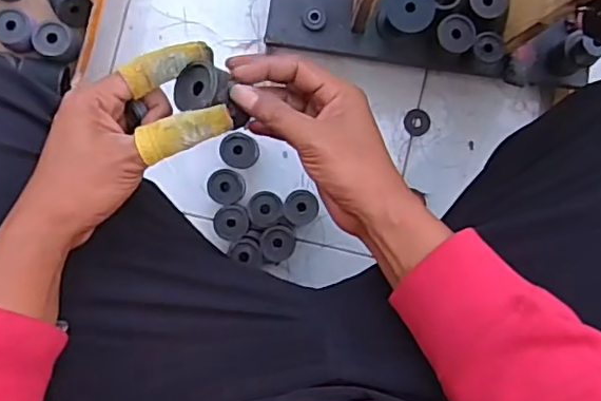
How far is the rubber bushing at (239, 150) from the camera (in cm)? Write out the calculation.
Endpoints: (219, 150), (259, 150)
Actual size: about 5.1 cm
Apparent size = 259 - 219 = 40 px
Focal length: about 610 px
Distance from the camera = focal length * actual size / apparent size = 610 * 5.1 / 40 = 77.8 cm
